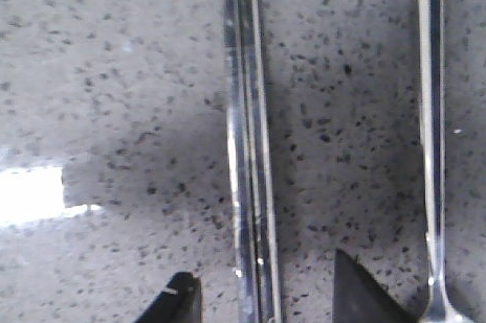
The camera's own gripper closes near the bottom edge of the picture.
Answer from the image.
<question>In gripper coordinates, how is the silver spoon at (434, 159) offset from the fingertips?</question>
<answer>4.9 cm right, 1.8 cm up, 5.0 cm forward</answer>
